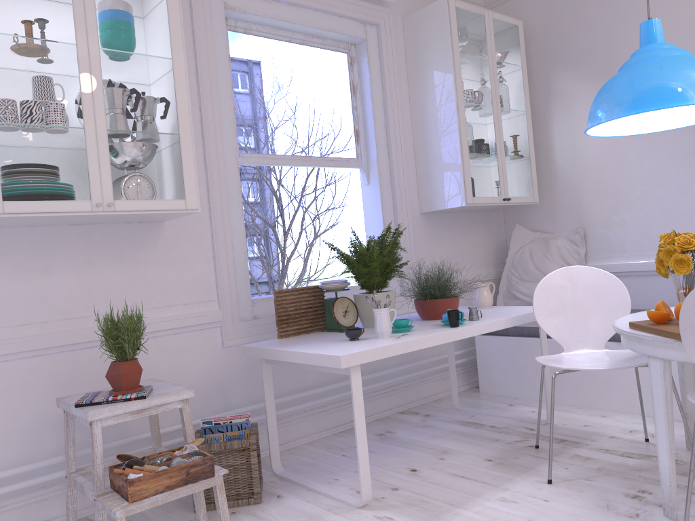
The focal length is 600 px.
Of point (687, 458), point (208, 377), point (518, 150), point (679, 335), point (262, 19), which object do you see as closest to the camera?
point (679, 335)

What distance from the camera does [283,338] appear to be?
2916mm

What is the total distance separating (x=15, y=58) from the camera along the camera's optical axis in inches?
84.9

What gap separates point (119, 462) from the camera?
248 cm

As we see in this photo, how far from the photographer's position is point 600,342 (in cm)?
280

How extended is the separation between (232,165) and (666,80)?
204 cm

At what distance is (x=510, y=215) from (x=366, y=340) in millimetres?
2452

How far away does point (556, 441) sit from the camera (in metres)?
2.91

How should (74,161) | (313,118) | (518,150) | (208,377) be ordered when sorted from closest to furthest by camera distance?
1. (74,161)
2. (208,377)
3. (313,118)
4. (518,150)

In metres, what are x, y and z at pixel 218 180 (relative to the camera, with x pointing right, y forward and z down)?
(-0.66, 3.08, -0.41)

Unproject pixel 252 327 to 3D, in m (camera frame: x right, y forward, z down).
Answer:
(-0.50, 3.17, 0.36)

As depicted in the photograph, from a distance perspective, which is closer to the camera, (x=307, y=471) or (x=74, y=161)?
(x=74, y=161)

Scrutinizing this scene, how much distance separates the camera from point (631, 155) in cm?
388

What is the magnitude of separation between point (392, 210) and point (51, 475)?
2429 mm

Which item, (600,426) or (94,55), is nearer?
(94,55)

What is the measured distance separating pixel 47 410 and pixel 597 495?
2.23m

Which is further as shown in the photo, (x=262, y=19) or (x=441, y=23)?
(x=441, y=23)

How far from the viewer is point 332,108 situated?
12.5 ft

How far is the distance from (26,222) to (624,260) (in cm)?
348

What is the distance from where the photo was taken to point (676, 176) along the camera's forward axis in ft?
12.1

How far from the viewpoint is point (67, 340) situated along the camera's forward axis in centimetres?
256

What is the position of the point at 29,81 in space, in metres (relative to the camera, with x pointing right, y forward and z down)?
(-1.15, 2.18, -0.65)

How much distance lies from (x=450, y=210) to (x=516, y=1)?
1700mm
